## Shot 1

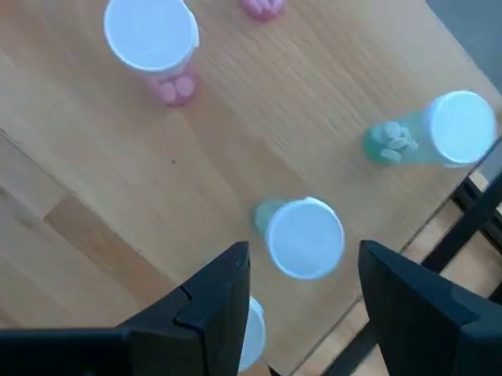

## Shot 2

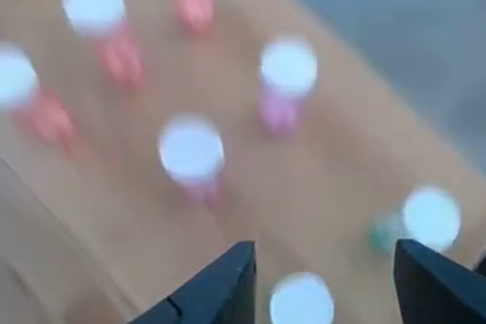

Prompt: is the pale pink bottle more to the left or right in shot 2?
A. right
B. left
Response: B

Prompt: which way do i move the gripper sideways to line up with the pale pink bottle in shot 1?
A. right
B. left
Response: B

